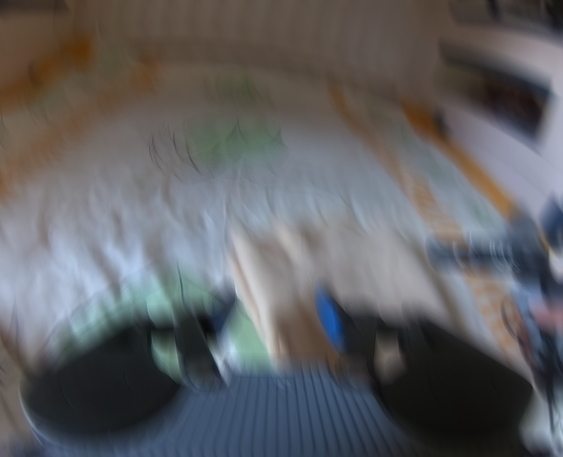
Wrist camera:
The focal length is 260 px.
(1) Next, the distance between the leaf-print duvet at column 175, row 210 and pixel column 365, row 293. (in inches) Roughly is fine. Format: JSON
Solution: {"estimate_in": 10}
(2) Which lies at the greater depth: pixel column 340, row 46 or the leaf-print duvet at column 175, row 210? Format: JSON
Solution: {"estimate": "pixel column 340, row 46"}
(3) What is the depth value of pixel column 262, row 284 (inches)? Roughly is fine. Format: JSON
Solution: {"estimate_in": 8}
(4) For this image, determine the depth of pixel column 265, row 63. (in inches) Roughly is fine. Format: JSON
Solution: {"estimate_in": 41}
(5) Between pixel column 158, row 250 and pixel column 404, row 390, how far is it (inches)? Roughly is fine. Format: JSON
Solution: {"estimate_in": 10}
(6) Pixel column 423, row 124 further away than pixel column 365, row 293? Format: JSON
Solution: {"estimate": true}
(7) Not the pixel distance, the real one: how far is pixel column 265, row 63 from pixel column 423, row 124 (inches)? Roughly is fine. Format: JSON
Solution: {"estimate_in": 32}
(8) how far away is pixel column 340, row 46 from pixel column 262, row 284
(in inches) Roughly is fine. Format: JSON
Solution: {"estimate_in": 52}
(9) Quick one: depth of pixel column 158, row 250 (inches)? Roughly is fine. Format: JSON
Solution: {"estimate_in": 10}
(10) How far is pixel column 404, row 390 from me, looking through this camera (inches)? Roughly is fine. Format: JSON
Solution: {"estimate_in": 2}
